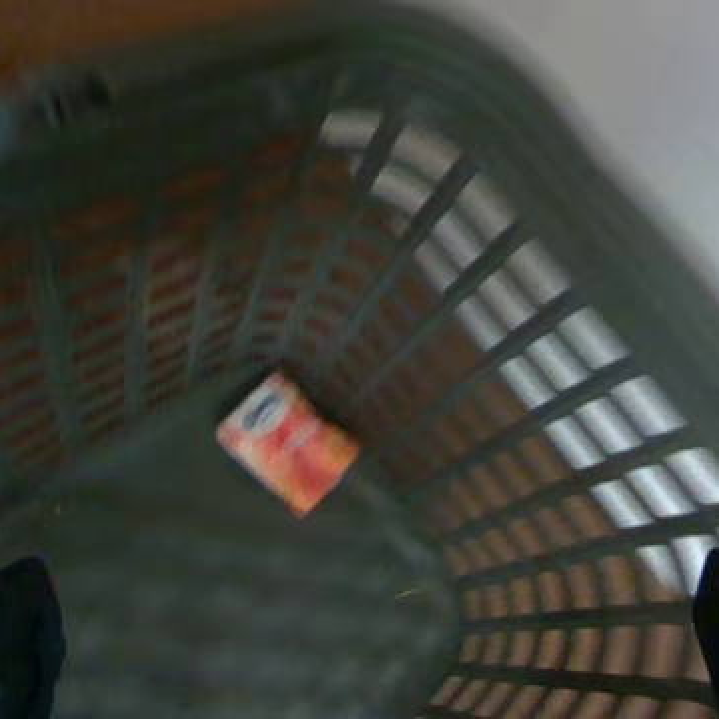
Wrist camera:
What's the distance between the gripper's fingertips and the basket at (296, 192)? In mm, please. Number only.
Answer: 216
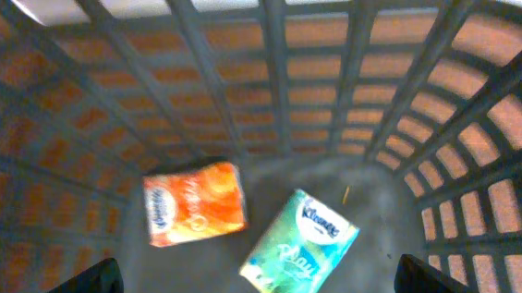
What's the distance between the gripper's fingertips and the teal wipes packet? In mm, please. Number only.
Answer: 114
